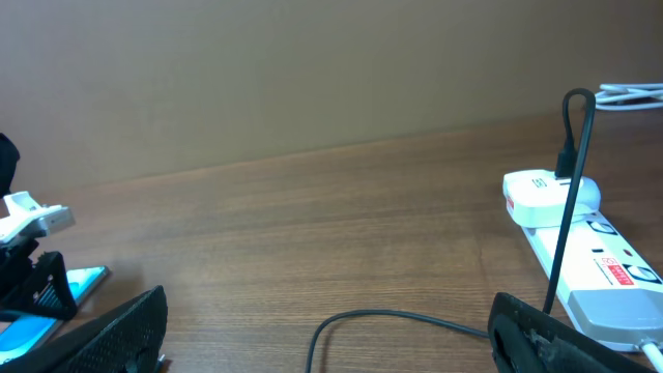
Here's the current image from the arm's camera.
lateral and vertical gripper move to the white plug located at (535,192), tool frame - right 182 millimeters; down 57 millimeters
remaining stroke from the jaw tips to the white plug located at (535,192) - 196 millimeters
